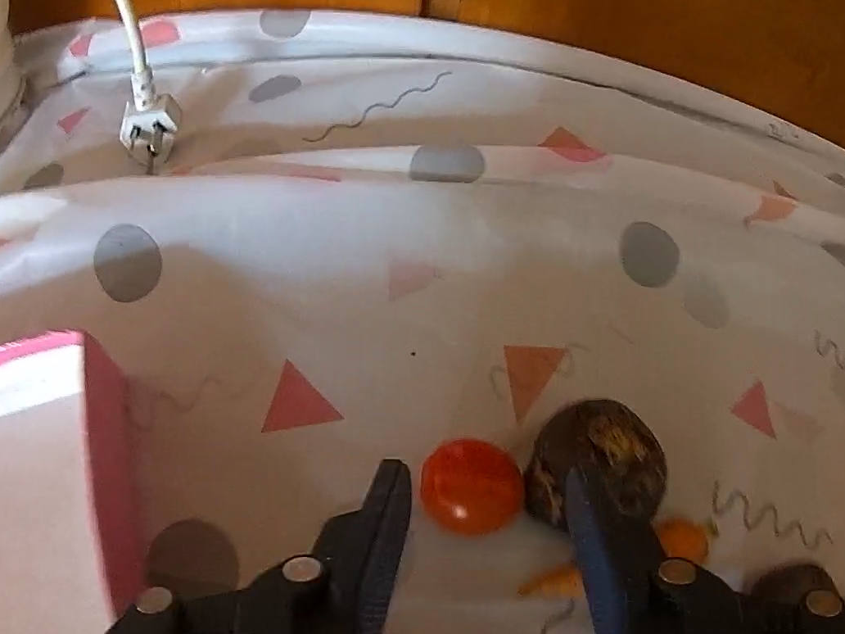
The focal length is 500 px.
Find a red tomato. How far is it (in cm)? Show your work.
Pixel: (470, 478)
Endpoints: (472, 439), (472, 534)
Apparent span = 534 - 439 = 95 px
True span ≈ 2.8 cm
Distance from the camera = focal length * true span / apparent span = 500 * 2.8 / 95 = 14.7 cm
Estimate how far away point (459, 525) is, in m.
0.138
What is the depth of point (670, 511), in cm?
16.7
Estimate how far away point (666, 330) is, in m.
0.208
